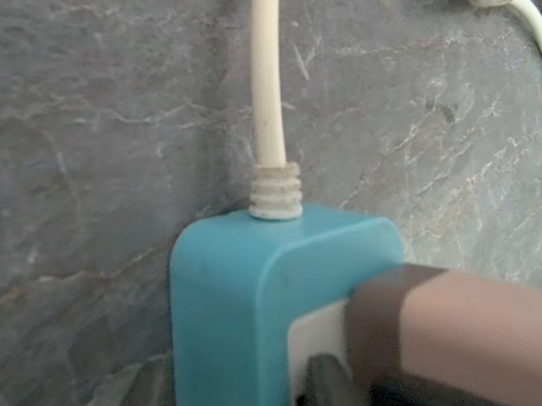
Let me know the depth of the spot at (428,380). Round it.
0.09 m
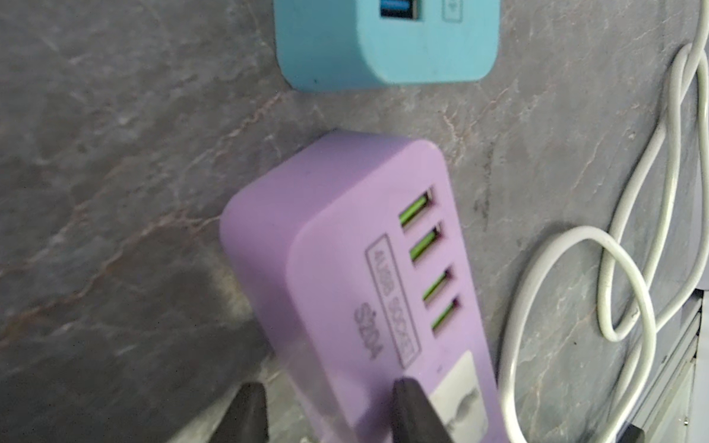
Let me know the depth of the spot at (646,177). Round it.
0.30 m
